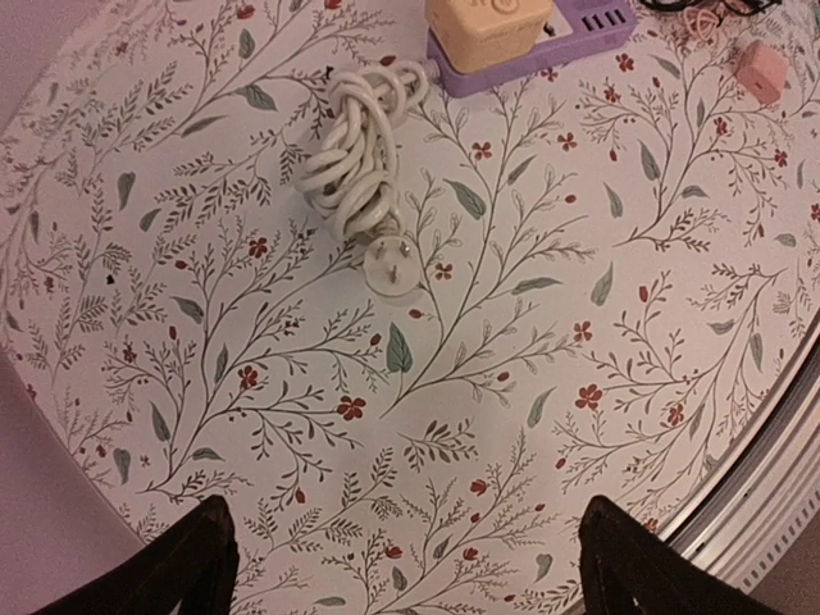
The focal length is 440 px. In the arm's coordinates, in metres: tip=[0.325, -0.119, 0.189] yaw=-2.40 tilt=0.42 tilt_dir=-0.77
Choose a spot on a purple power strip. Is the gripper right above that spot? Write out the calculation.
Purple power strip: at (602, 24)
Spot straight below the gripper: (416, 377)
Offset right in the picture ≈ 0.135 m
Offset up in the picture ≈ 0.249 m
Picture right, in the arm's axes = (cos(yaw), sin(yaw)) = (cos(-2.40), sin(-2.40)) = (-0.737, -0.675)
Picture up, in the arm's axes = (-sin(yaw), cos(yaw)) = (0.675, -0.737)
Move = offset right * picture right + offset up * picture up = 0.135 * (-0.737, -0.675) + 0.249 * (0.675, -0.737) = (0.069, -0.275) m
New position = tip + move = (0.325, -0.119) + (0.069, -0.275) = (0.394, -0.394) m
Length of the move = sqrt(0.069^2 + (-0.275)^2) = 0.284 m
Lined up (within 0.02 m)? 0.284 >= 0.02, so no
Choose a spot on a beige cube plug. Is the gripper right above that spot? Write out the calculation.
Beige cube plug: at (479, 32)
Spot straight below the gripper: (416, 377)
Offset right in the picture ≈ 0.035 m
Offset up in the picture ≈ 0.192 m
Picture right, in the arm's axes = (cos(yaw), sin(yaw)) = (cos(-2.40), sin(-2.40)) = (-0.737, -0.675)
Picture up, in the arm's axes = (-sin(yaw), cos(yaw)) = (0.675, -0.737)
Move = offset right * picture right + offset up * picture up = 0.035 * (-0.737, -0.675) + 0.192 * (0.675, -0.737) = (0.104, -0.165) m
New position = tip + move = (0.325, -0.119) + (0.104, -0.165) = (0.429, -0.284) m
Length of the move = sqrt(0.104^2 + (-0.165)^2) = 0.195 m
Lined up (within 0.02 m)? 0.195 >= 0.02, so no
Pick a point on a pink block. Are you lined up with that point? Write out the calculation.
Pink block: at (756, 67)
Spot straight below the gripper: (416, 377)
Offset right in the picture ≈ 0.285 m
Offset up in the picture ≈ 0.246 m
Picture right, in the arm's axes = (cos(yaw), sin(yaw)) = (cos(-2.40), sin(-2.40)) = (-0.737, -0.675)
Picture up, in the arm's axes = (-sin(yaw), cos(yaw)) = (0.675, -0.737)
Move = offset right * picture right + offset up * picture up = 0.285 * (-0.737, -0.675) + 0.246 * (0.675, -0.737) = (-0.044, -0.374) m
New position = tip + move = (0.325, -0.119) + (-0.044, -0.374) = (0.281, -0.493) m
Length of the move = sqrt((-0.044)^2 + (-0.374)^2) = 0.377 m
Lined up (within 0.02 m)? 0.377 >= 0.02, so no
